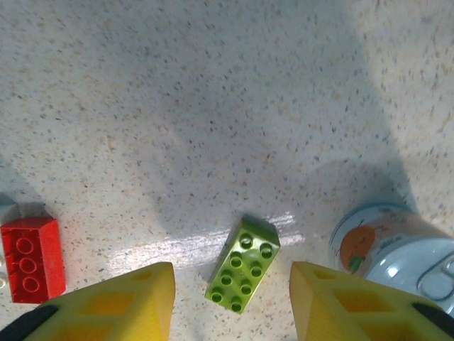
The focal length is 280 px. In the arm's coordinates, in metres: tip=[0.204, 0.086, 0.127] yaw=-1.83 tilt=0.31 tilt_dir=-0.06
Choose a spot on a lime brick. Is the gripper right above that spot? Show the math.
Lime brick: pixel (242, 275)
Going straight down, the gripper lands at: (241, 194)
Error right in the image ≈ 0.001 m
Error up in the image ≈ -0.056 m
Image right, in the arm's axes = (cos(yaw), sin(yaw)) = (cos(-1.83), sin(-1.83)) = (-0.256, -0.967)
Image up, in the arm's axes = (-sin(yaw), cos(yaw)) = (0.967, -0.256)
Move = error right × image right + error up × image up = 0.001 × (-0.256, -0.967) + (-0.056) × (0.967, -0.256) = (-0.054, 0.013) m
Goal = tip + move = (0.204, 0.086) + (-0.054, 0.013) = (0.150, 0.099) m
Length of the move = √((-0.054)² + 0.013²) = 0.056 m
Lined up (within 0.02 m)? 0.056 ≥ 0.02, so no
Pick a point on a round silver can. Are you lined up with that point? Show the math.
Round silver can: pixel (397, 249)
Going straight down, the gripper lands at: (241, 194)
Error right in the image ≈ 0.085 m
Error up in the image ≈ -0.016 m
Image right, in the arm's axes = (cos(yaw), sin(yaw)) = (cos(-1.83), sin(-1.83)) = (-0.256, -0.967)
Image up, in the arm's axes = (-sin(yaw), cos(yaw)) = (0.967, -0.256)
Move = error right × image right + error up × image up = 0.085 × (-0.256, -0.967) + (-0.016) × (0.967, -0.256) = (-0.037, -0.078) m
Goal = tip + move = (0.204, 0.086) + (-0.037, -0.078) = (0.167, 0.008) m
Length of the move = √((-0.037)² + (-0.078)²) = 0.086 m
Lined up (within 0.02 m)? 0.086 ≥ 0.02, so no
